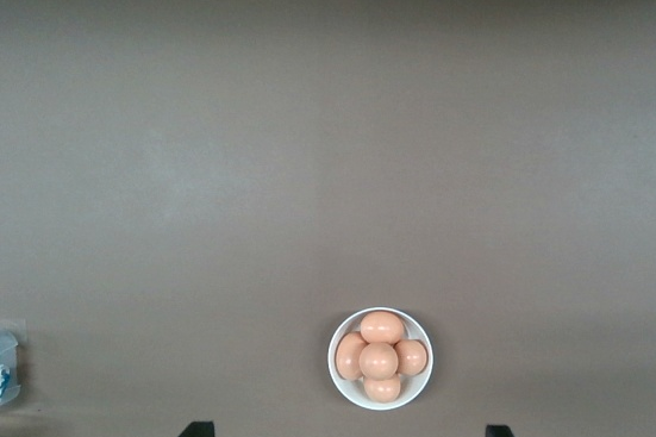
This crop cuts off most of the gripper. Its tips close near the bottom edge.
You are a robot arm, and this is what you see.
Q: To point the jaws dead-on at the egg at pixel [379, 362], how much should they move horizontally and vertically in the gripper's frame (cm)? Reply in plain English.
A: To center the egg at pixel [379, 362] on the tool axis, the gripper moves 0.9cm to the right and 8.5cm down.
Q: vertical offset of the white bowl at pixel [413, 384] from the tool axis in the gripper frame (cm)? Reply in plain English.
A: The TCP, moving up or down in the end effector's frame to center on the white bowl at pixel [413, 384], needs to go 12.0cm down.
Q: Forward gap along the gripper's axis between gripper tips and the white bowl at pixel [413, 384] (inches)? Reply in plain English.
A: For the fingertips to be even with the white bowl at pixel [413, 384], the arm must advance 14.2in.
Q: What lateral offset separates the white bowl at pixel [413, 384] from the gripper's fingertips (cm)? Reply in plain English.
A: Compared with the fingertips, the white bowl at pixel [413, 384] sits off to the side by 4.9cm to the right.
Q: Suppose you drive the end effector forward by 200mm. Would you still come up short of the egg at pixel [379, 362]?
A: Yes
